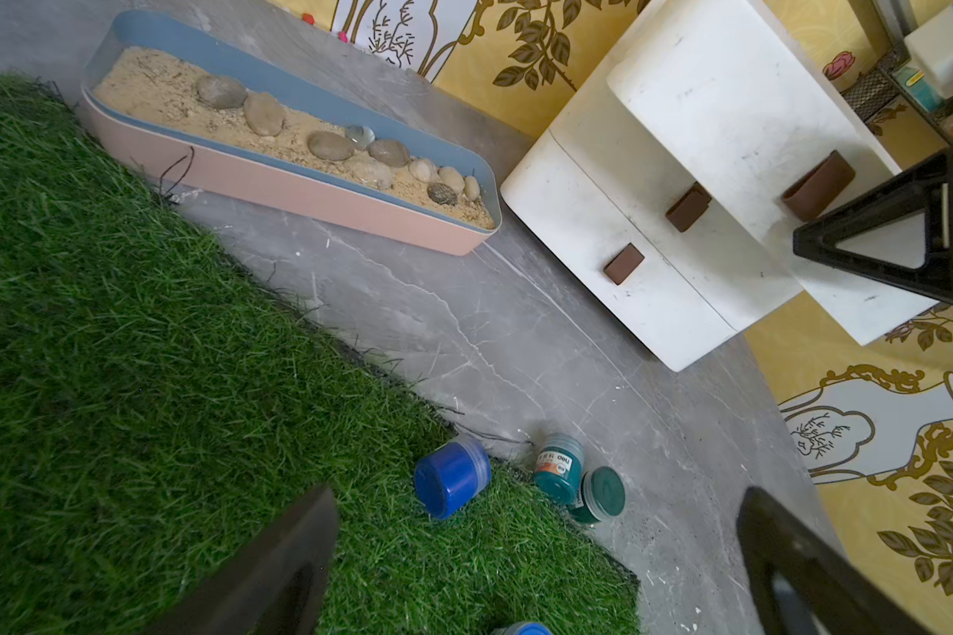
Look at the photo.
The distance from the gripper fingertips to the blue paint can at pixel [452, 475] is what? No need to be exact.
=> 15 cm from the fingertips.
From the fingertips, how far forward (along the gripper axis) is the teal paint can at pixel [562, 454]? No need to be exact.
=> About 15 cm along the axis.
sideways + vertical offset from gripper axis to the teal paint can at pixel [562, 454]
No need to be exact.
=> The in-plane displacement from the gripper axis to the teal paint can at pixel [562, 454] amounts to 2 cm to the right and 15 cm down.
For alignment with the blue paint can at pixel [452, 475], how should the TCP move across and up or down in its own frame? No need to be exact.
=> The gripper should go 4 cm to the left and 11 cm down.
